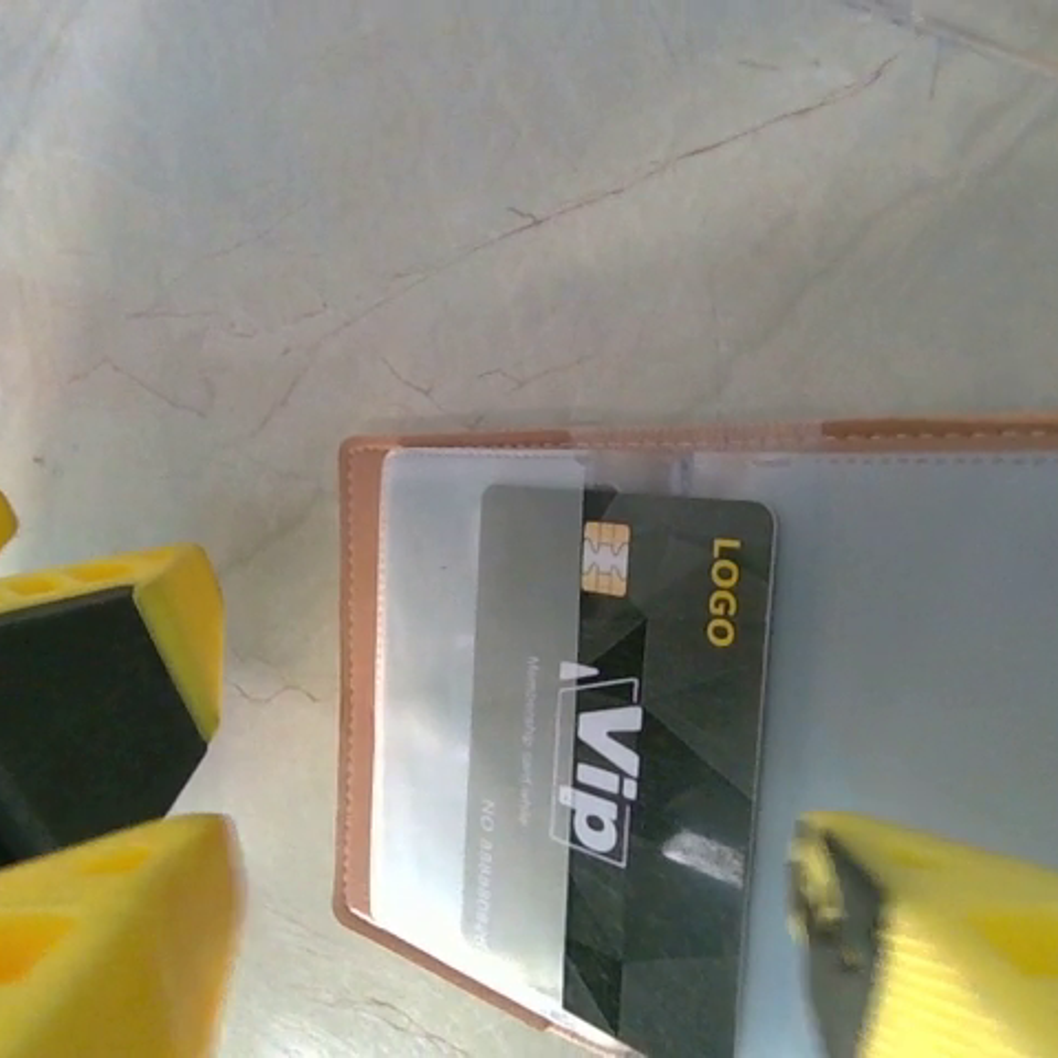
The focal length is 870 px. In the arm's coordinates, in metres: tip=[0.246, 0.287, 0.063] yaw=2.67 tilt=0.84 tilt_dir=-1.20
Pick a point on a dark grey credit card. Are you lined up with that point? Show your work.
Dark grey credit card: at (653, 772)
Going straight down, the gripper lands at: (731, 772)
Gap right in the picture: about -0.014 m
Gap up in the picture: about -0.001 m
Picture right, in the arm's axes = (cos(yaw), sin(yaw)) = (cos(2.67), sin(2.67)) = (-0.891, 0.454)
Picture up, in the arm's axes = (-sin(yaw), cos(yaw)) = (-0.454, -0.891)
Move = gap right * picture right + gap up * picture up = -0.014 * (-0.891, 0.454) + (-0.001) * (-0.454, -0.891) = (0.013, -0.005) m
Target = tip + move = (0.246, 0.287) + (0.013, -0.005) = (0.259, 0.282) m
Length of the move = sqrt(0.013^2 + (-0.005)^2) = 0.014 m
Lined up (within 0.02 m)? 0.014 < 0.02, so yes
